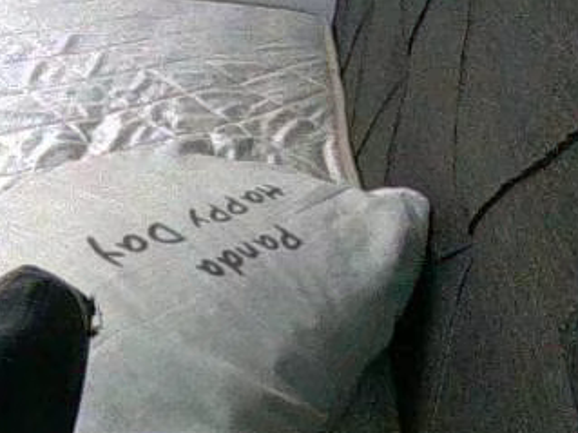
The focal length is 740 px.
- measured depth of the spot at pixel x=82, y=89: 969 millimeters
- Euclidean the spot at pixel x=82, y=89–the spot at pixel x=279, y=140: 271 millimeters
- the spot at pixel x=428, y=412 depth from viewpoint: 482 millimeters
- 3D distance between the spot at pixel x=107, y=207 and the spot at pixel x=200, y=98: 542 millimeters
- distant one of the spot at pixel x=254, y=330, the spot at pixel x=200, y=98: the spot at pixel x=200, y=98
